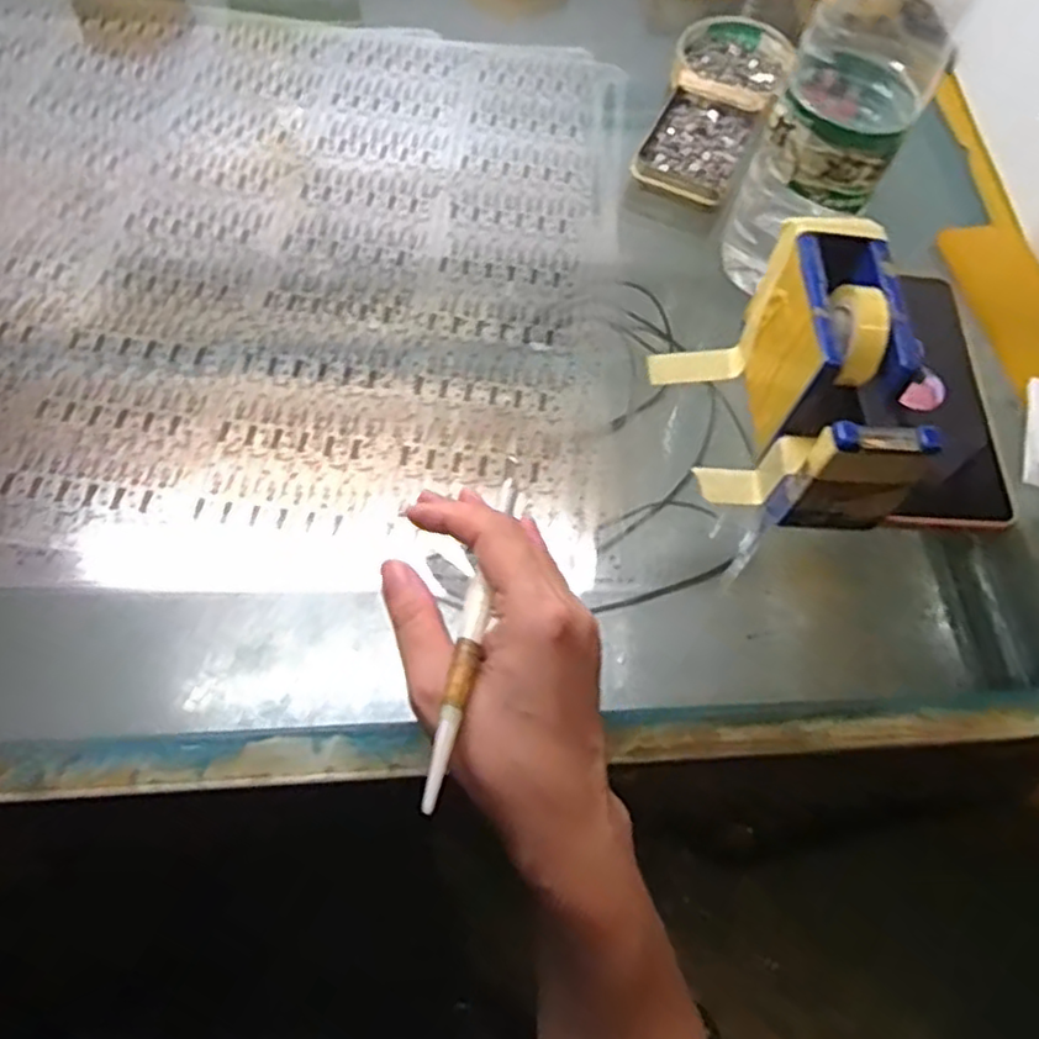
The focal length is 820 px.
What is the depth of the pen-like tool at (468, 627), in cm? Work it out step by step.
Edges: (514, 478), (422, 815)
True span across the line of sight ~ 12.8 cm
Apparent span = sqrt((514 - 422)**2 + (815 - 478)**2) = 349 px
Distance from the camera = focal length * true span / apparent span = 820 * 12.8 / 349 = 30.1 cm
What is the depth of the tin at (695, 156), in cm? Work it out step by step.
Edges: (711, 101), (675, 196)
True span across the line of sight ~ 6.5 cm
Apparent span = sqrt((711 - 675)**2 + (196 - 101)**2) = 102 px
Distance from the camera = focal length * true span / apparent span = 820 * 6.5 / 102 = 52.3 cm
